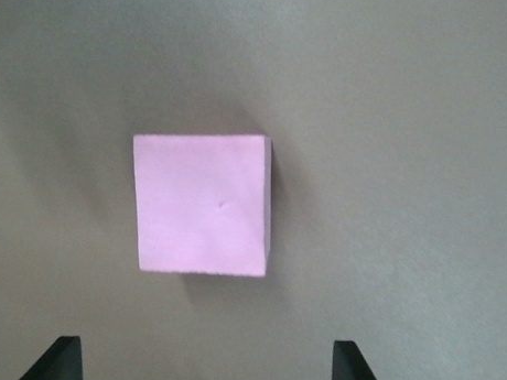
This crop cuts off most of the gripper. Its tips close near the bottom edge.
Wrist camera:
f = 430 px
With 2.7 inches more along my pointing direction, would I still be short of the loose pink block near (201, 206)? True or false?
false
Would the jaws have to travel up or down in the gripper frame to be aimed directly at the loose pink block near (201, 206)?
up
